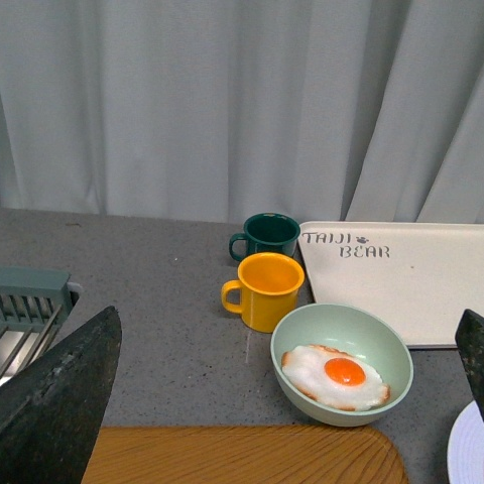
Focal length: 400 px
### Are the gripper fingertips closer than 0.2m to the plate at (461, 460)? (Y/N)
N.

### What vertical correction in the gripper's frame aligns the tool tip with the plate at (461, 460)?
0.248m down.

